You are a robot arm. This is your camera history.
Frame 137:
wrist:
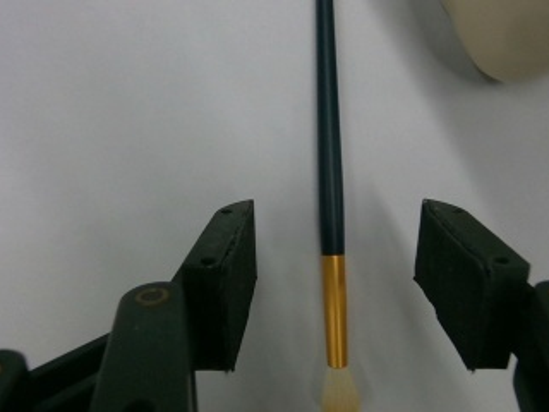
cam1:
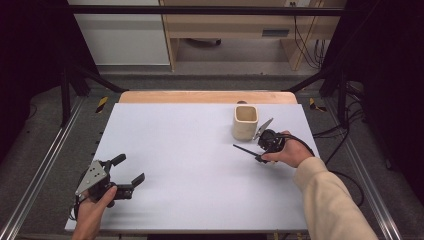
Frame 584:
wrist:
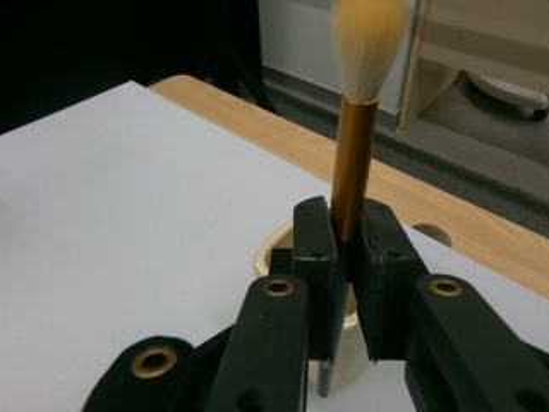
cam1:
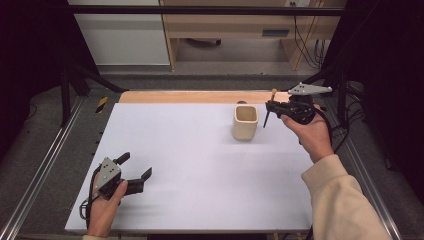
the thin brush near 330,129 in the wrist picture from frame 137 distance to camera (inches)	5
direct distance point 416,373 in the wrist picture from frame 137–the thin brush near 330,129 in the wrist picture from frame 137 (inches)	3
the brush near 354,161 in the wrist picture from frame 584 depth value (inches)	3
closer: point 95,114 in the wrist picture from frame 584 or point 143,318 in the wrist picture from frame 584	point 143,318 in the wrist picture from frame 584
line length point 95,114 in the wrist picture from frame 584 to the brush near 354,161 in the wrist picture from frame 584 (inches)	23
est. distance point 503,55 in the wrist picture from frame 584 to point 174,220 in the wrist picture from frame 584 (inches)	48
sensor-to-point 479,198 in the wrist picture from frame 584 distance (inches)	52
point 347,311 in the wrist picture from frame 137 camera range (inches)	5
